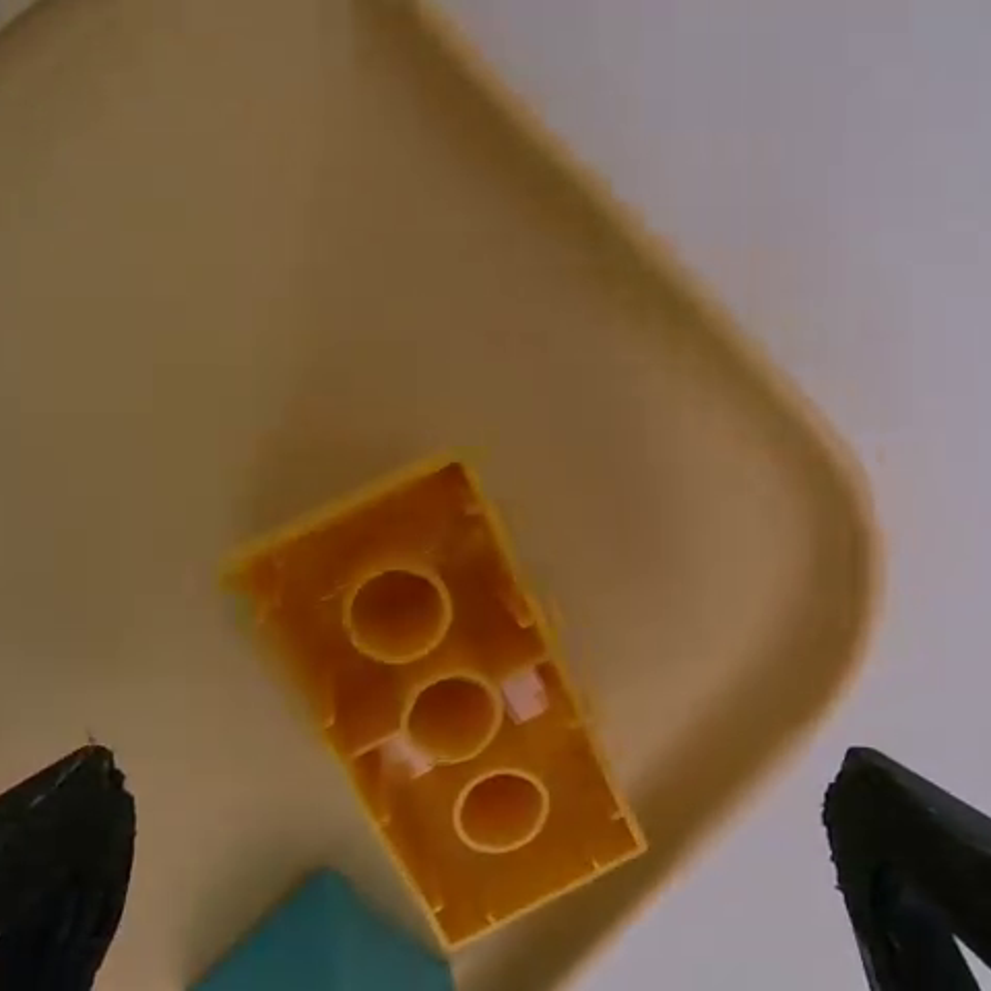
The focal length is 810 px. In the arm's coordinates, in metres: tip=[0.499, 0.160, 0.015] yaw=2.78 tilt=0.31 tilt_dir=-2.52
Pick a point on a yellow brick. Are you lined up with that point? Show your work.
Yellow brick: at (455, 719)
Going straight down, the gripper lands at: (457, 752)
Error right in the picture: about 0.000 m
Error up in the picture: about 0.004 m
Picture right, in the arm's axes = (cos(yaw), sin(yaw)) = (cos(2.78), sin(2.78)) = (-0.935, 0.354)
Picture up, in the arm's axes = (-sin(yaw), cos(yaw)) = (-0.354, -0.935)
Move = error right * picture right + error up * picture up = 0.000 * (-0.935, 0.354) + 0.004 * (-0.354, -0.935) = (-0.001, -0.004) m
Target = tip + move = (0.499, 0.160) + (-0.001, -0.004) = (0.498, 0.156) m
Distance to move = sqrt((-0.001)^2 + (-0.004)^2) = 0.004 m
Lined up (within 0.02 m)? 0.004 < 0.02, so yes
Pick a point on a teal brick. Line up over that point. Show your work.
Teal brick: at (323, 950)
Going straight down, the gripper lands at: (457, 752)
Error right in the picture: about -0.019 m
Error up in the picture: about -0.037 m
Picture right, in the arm's axes = (cos(yaw), sin(yaw)) = (cos(2.78), sin(2.78)) = (-0.935, 0.354)
Picture up, in the arm's axes = (-sin(yaw), cos(yaw)) = (-0.354, -0.935)
Move = error right * picture right + error up * picture up = -0.019 * (-0.935, 0.354) + (-0.037) * (-0.354, -0.935) = (0.031, 0.028) m
Target = tip + move = (0.499, 0.160) + (0.031, 0.028) = (0.530, 0.188) m
Distance to move = sqrt(0.031^2 + 0.028^2) = 0.042 m
Lined up before the move (within 0.02 m)? 0.042 >= 0.02, so no
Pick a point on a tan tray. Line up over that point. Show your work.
Tan tray: at (791, 403)
Going straight down, the gripper lands at: (457, 752)
Error right in the picture: about 0.054 m
Error up in the picture: about 0.043 m
Picture right, in the arm's axes = (cos(yaw), sin(yaw)) = (cos(2.78), sin(2.78)) = (-0.935, 0.354)
Picture up, in the arm's axes = (-sin(yaw), cos(yaw)) = (-0.354, -0.935)
Move = error right * picture right + error up * picture up = 0.054 * (-0.935, 0.354) + 0.043 * (-0.354, -0.935) = (-0.066, -0.021) m
Target = tip + move = (0.499, 0.160) + (-0.066, -0.021) = (0.433, 0.139) m
Distance to move = sqrt((-0.066)^2 + (-0.021)^2) = 0.069 m
Lined up before the move (within 0.02 m)? 0.069 >= 0.02, so no
